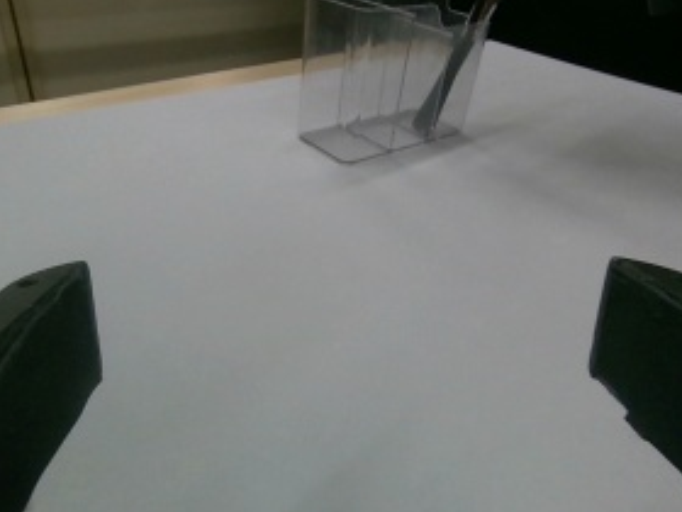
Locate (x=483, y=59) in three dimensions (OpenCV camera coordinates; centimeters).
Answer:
(16.2, -22.6, 62.0)

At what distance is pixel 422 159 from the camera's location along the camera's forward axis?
38.4 cm

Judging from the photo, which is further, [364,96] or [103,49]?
[103,49]

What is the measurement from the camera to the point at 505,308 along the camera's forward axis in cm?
25.7

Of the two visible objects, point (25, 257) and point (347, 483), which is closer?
point (347, 483)

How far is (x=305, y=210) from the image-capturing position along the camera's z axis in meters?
0.309

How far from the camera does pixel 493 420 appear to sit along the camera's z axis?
0.203 metres

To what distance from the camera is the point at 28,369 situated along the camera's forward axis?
67mm

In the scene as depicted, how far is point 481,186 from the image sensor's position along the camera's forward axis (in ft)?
1.173

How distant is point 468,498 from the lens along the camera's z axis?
6.92 inches

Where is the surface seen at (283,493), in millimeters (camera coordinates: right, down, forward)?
(-19, 76, 168)

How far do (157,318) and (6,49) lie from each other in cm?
135.9

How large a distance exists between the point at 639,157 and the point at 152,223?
36.7 centimetres

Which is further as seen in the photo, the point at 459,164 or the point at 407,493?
the point at 459,164

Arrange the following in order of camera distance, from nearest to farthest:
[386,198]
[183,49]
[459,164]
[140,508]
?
[140,508] → [386,198] → [459,164] → [183,49]

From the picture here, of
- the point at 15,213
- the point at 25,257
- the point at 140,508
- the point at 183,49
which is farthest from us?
the point at 183,49

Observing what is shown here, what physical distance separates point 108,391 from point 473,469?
0.436ft

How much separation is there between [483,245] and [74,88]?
1.434 metres

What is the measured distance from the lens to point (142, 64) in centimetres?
148.8

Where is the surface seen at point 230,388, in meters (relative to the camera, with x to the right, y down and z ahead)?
(-0.042, 0.050, 0.198)

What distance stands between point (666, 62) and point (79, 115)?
85.0cm

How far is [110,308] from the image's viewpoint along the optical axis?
22.4 cm

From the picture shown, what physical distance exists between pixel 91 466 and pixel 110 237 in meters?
0.134
